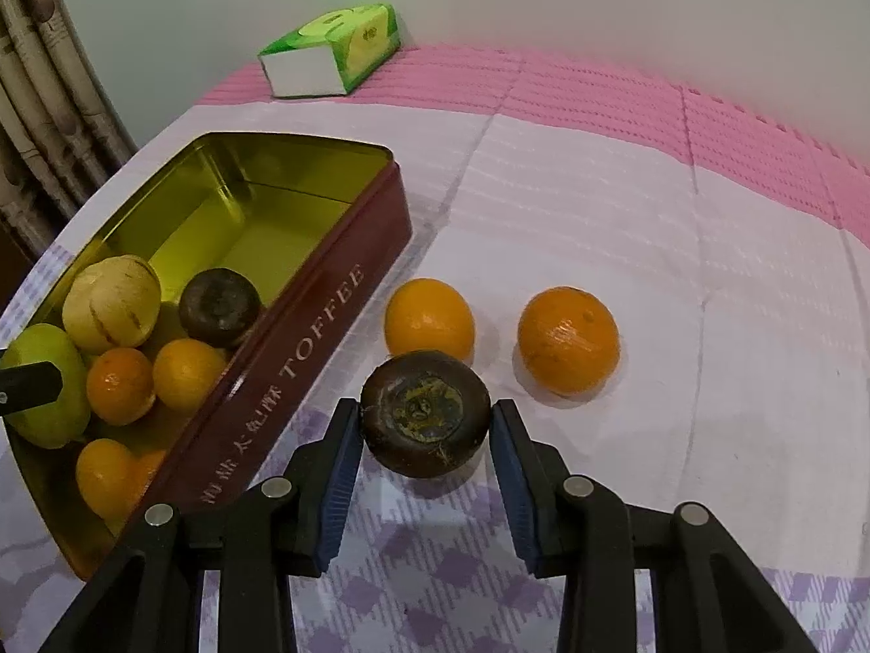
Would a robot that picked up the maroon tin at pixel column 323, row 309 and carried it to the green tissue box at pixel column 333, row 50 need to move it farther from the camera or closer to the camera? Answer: farther
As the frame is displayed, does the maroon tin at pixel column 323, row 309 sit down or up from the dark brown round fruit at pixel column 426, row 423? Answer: up
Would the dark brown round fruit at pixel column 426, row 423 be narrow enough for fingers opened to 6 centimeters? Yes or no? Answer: Yes.
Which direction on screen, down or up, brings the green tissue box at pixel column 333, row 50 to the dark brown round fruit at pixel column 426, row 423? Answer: down
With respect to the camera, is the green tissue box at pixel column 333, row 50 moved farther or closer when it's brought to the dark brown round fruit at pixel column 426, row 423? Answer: closer
